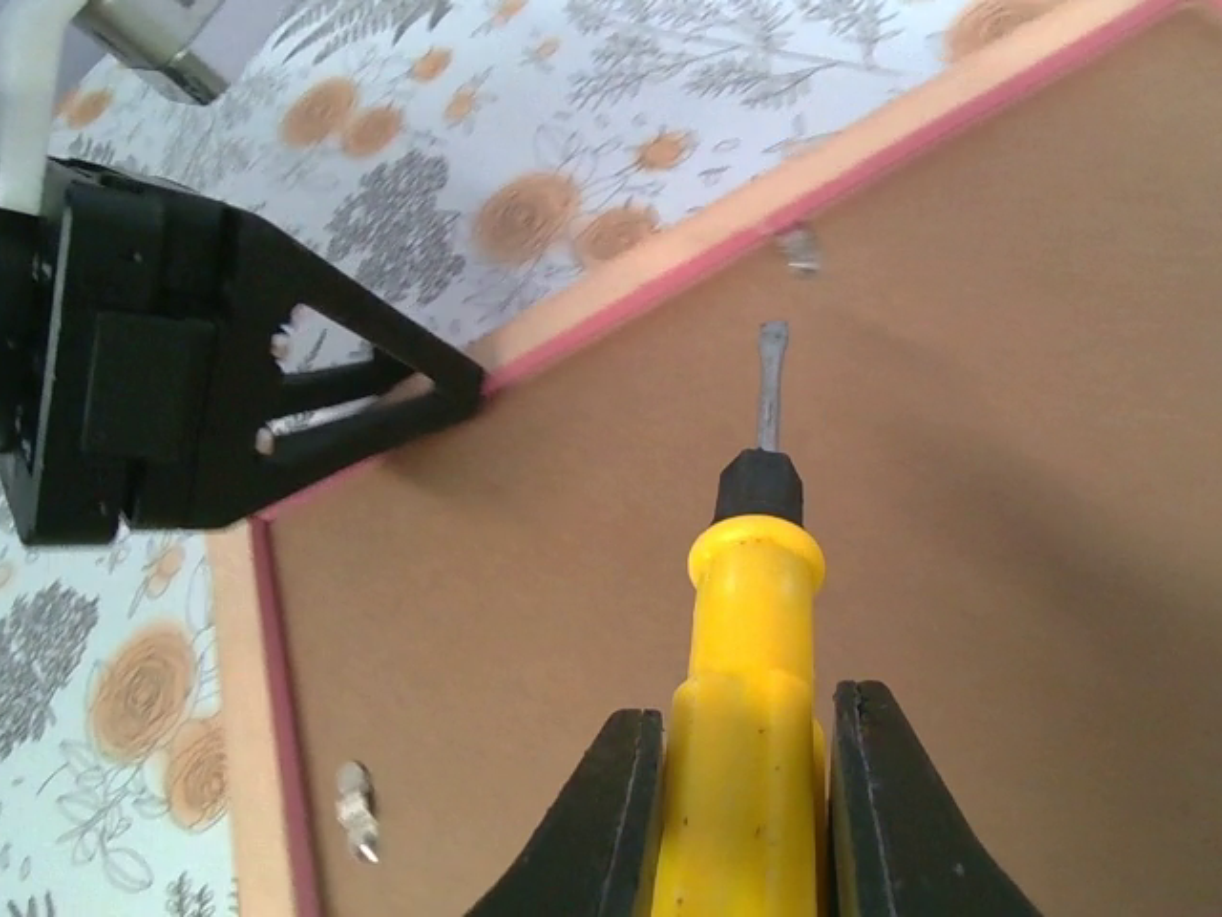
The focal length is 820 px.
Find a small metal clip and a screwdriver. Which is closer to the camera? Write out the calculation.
Small metal clip: at (354, 791), depth ≈ 20.4 cm
Screwdriver: at (741, 784), depth ≈ 7.2 cm
Comparison: 7.2 < 20.4
Closer to the camera: screwdriver
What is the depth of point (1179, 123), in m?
0.209
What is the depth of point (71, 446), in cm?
14.2
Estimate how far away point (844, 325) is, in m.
0.215
